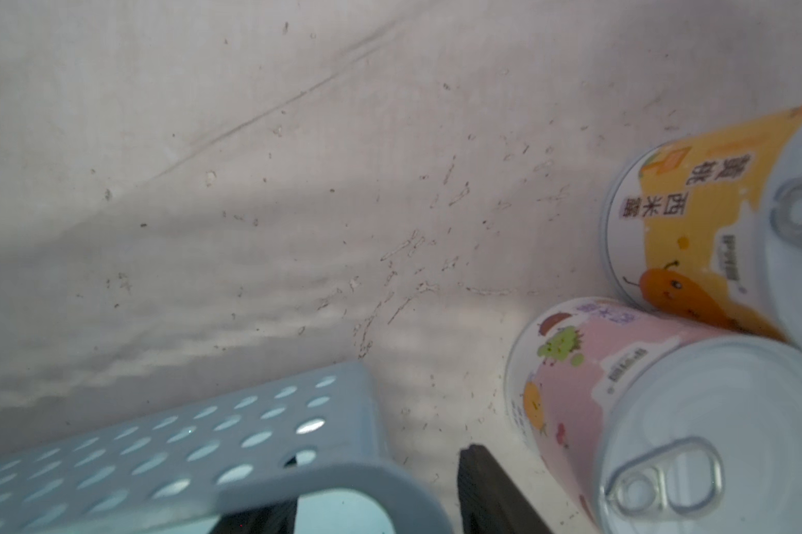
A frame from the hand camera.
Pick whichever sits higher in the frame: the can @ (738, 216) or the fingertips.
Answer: the can @ (738, 216)
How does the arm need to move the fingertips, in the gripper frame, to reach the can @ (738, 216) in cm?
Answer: right by 10.1; up by 5.7; forward by 3.1
